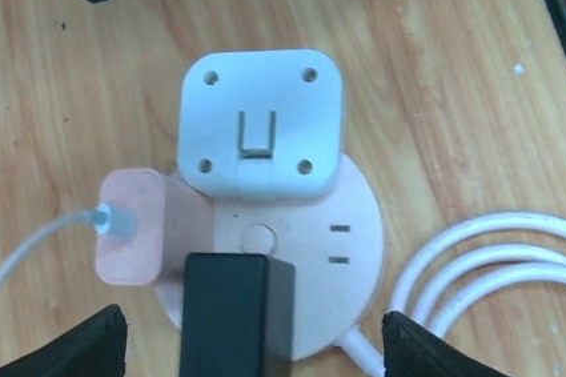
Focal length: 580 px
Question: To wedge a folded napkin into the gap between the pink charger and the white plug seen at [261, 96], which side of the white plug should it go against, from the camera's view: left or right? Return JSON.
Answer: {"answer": "left"}

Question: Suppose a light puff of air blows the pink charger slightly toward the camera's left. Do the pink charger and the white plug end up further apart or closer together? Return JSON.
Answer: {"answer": "further apart"}

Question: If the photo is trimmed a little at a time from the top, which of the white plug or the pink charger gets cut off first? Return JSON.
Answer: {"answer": "the white plug"}

